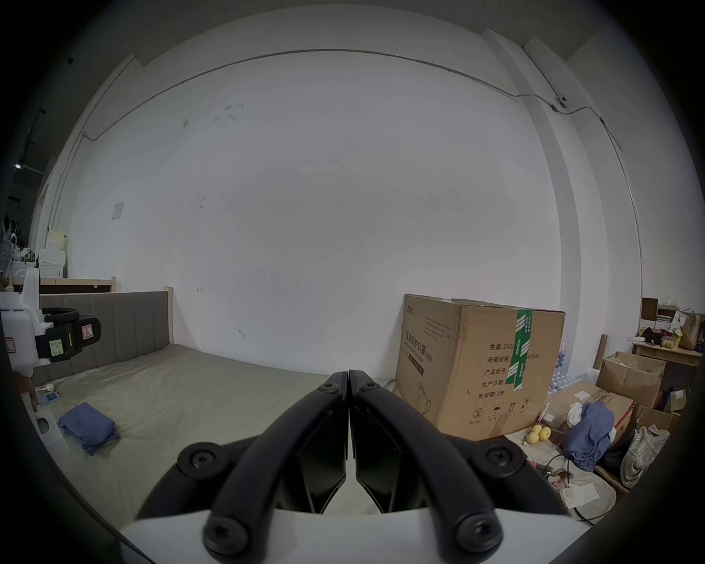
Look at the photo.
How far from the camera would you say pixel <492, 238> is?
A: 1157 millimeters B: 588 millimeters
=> A
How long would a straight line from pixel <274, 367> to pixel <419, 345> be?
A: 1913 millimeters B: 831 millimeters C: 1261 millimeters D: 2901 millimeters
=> B
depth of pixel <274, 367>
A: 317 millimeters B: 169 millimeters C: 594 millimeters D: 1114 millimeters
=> D
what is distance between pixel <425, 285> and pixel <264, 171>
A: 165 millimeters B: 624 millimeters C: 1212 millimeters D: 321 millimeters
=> C
